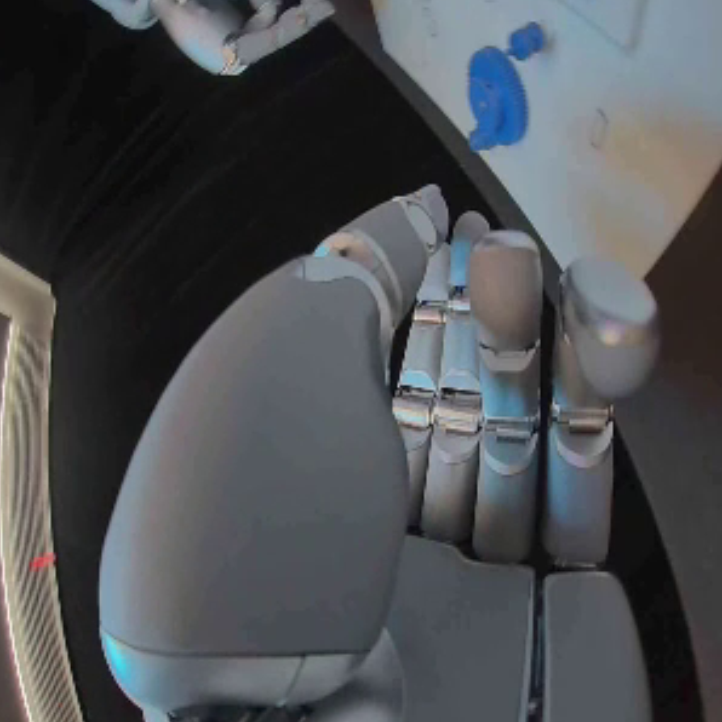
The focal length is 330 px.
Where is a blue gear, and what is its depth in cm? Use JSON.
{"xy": [497, 95], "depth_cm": 19.5}
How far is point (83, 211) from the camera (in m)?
1.33
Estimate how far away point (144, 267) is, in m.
1.08
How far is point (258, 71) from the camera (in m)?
1.09
